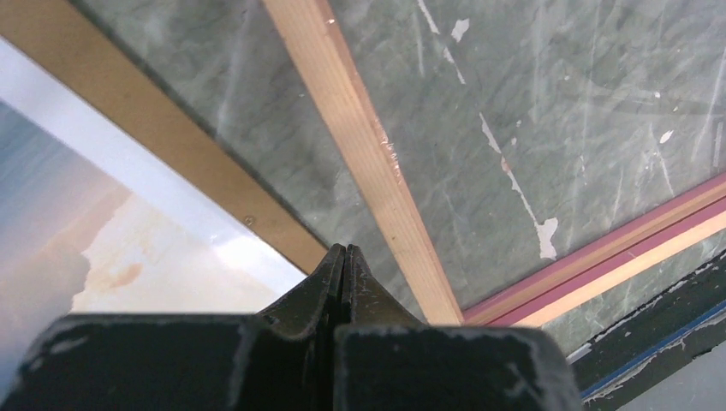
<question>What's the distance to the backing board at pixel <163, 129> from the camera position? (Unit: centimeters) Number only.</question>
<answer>13</answer>
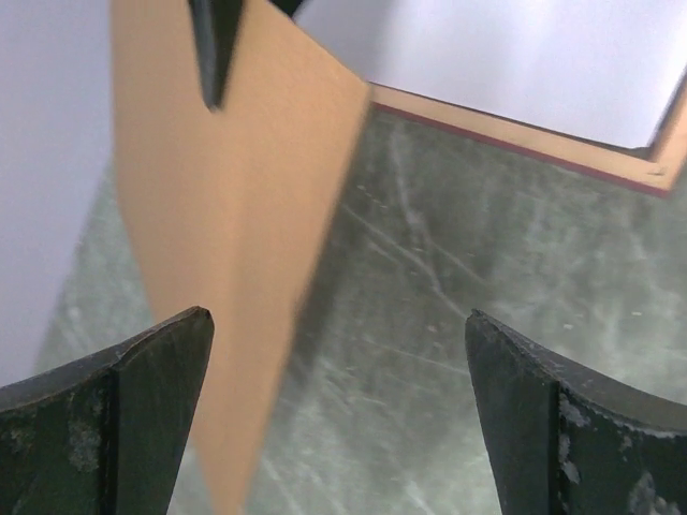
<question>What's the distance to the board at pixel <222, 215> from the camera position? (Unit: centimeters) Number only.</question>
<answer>22</answer>
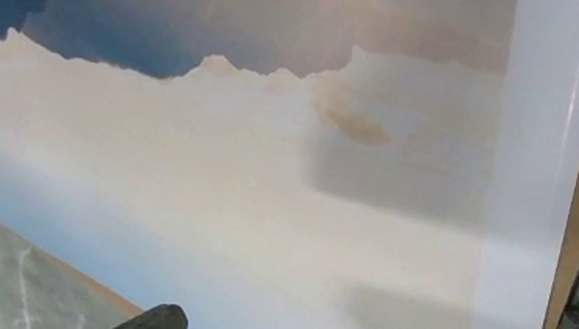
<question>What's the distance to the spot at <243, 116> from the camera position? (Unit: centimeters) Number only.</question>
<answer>18</answer>
